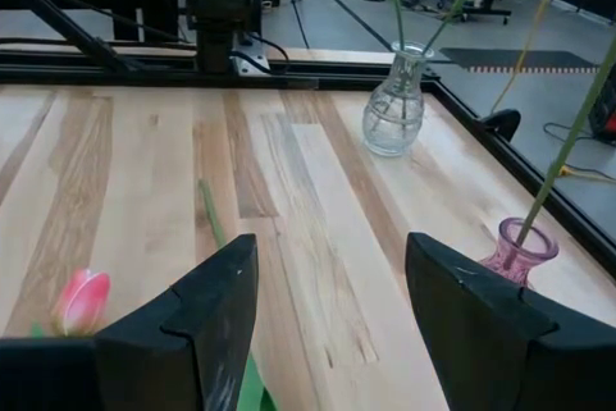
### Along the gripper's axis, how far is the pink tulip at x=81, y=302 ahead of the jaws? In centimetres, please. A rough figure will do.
14 centimetres

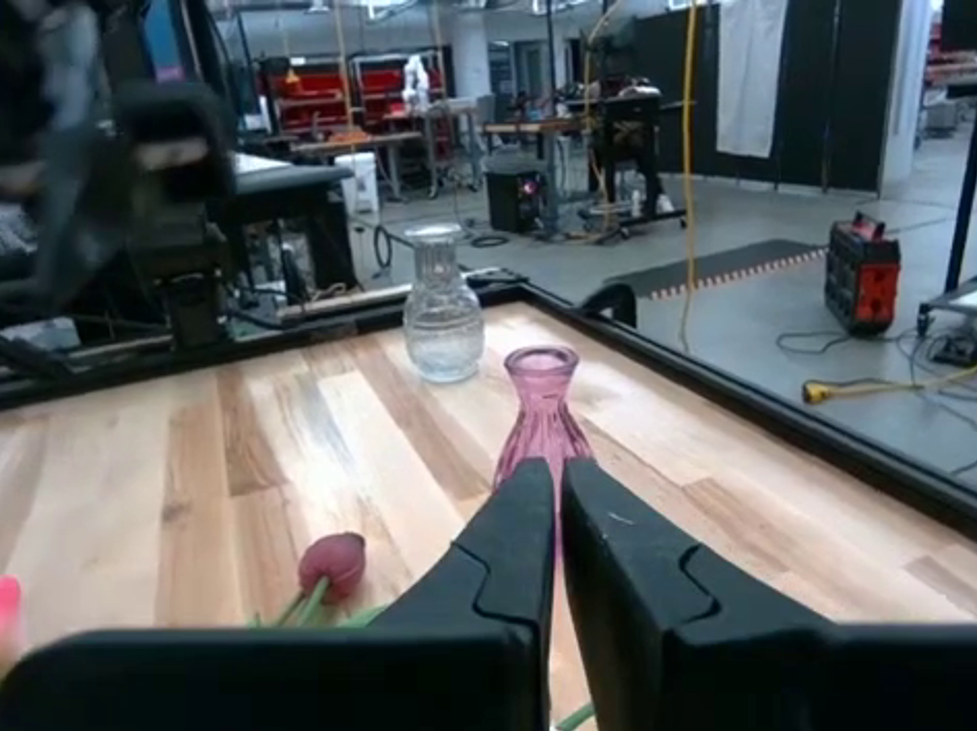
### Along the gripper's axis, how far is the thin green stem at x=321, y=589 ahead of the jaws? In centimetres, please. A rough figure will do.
19 centimetres

